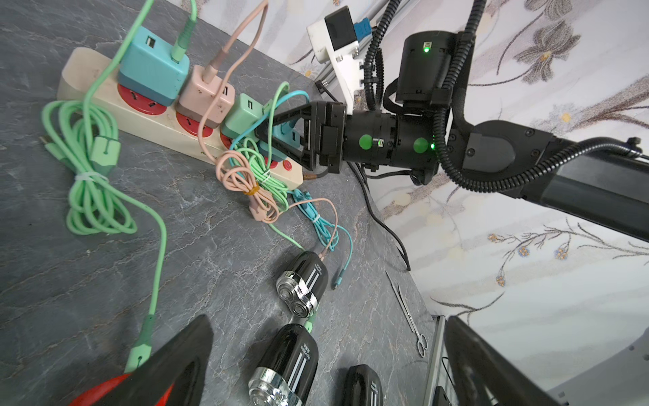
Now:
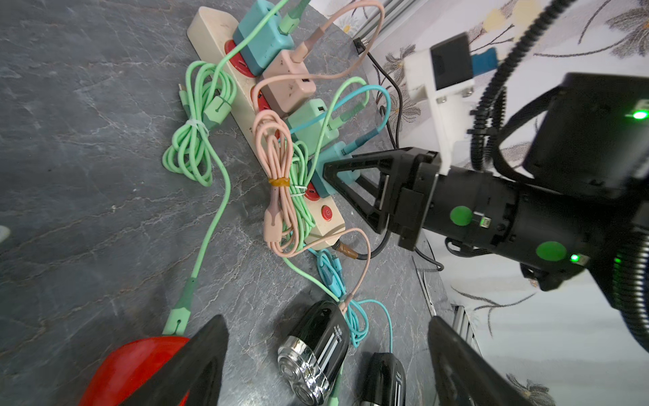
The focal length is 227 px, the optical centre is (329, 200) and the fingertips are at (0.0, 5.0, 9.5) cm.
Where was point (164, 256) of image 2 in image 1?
[136, 291]
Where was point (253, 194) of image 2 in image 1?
[222, 228]
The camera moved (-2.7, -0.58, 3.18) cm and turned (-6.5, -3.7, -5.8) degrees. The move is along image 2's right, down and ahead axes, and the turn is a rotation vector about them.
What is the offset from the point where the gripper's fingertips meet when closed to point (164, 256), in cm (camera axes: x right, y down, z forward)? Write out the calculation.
In image 1: (136, 291)
Lens distortion: small, but non-square pixels can throw off triangulation
Estimated depth ≈ 15.3 cm
Right of the camera ≈ -11.2 cm
Down from the camera ≈ 3.6 cm
Offset = (right, down, depth) - fingertips = (-11.2, 3.6, 15.3) - (0.0, 5.0, 9.5) = (-11.2, -1.4, 5.8) cm
Between the fingers? no
